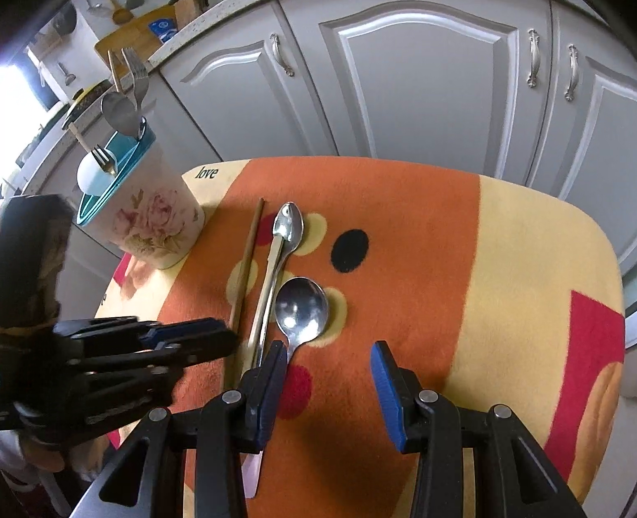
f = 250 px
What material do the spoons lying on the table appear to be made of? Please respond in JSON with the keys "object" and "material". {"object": "spoons", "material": "metal"}
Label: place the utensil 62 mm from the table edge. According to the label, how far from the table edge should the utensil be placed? 62 mm
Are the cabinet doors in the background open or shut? They are shut.
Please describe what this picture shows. Black robotic gripper jaws are positioned over a table with a colorful cloth, on which spoons and chopsticks lie near a floral utensil holder, with kitchen cabinets in the background.
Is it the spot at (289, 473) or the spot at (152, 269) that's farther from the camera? The spot at (152, 269).
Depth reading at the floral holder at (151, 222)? 7.9 inches.
